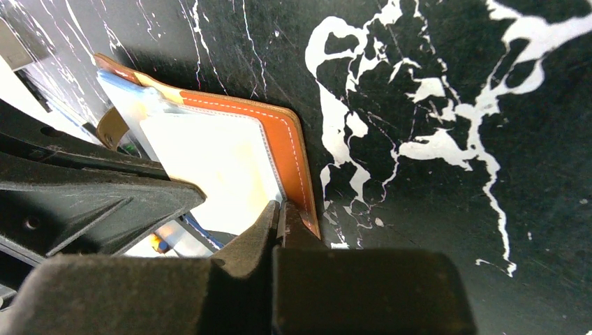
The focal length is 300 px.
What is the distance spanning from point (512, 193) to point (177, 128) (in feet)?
0.432

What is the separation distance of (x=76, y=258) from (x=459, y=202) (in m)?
0.088

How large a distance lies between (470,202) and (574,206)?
0.071 feet

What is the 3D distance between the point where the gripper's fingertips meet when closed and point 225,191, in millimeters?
33

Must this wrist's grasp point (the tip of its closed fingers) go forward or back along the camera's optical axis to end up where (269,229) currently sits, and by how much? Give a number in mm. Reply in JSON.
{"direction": "back", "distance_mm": 49}

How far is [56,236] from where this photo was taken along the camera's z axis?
15.2cm

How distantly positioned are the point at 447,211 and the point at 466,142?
2.7 centimetres

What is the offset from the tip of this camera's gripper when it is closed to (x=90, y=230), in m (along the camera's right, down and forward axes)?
(-0.102, 0.014, 0.011)

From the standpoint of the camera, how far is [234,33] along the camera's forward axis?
0.330ft

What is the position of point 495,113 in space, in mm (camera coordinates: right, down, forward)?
(42, -12, 64)

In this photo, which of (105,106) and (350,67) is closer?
(350,67)

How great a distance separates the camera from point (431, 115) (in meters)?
0.074

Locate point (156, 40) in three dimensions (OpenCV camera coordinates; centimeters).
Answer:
(-6.5, -6.0, 13.8)

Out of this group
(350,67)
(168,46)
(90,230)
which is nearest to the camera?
(350,67)

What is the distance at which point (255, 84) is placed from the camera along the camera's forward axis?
0.111m

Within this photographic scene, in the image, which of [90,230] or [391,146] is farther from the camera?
[90,230]

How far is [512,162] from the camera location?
68mm

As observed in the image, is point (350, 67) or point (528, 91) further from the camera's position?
point (350, 67)

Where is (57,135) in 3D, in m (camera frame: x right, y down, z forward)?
(-0.122, -0.018, 0.153)

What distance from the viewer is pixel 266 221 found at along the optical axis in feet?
0.359

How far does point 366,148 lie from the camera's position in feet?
0.313

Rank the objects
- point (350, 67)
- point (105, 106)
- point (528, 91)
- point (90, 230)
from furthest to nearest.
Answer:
point (105, 106) → point (90, 230) → point (350, 67) → point (528, 91)

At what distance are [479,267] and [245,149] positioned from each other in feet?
0.324

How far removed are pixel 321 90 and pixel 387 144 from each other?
0.026m

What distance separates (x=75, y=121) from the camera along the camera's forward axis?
0.461m

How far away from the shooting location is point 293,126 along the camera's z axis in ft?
0.355

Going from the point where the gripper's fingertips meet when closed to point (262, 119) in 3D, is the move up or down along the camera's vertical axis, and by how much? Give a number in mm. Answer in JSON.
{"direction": "up", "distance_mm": 37}
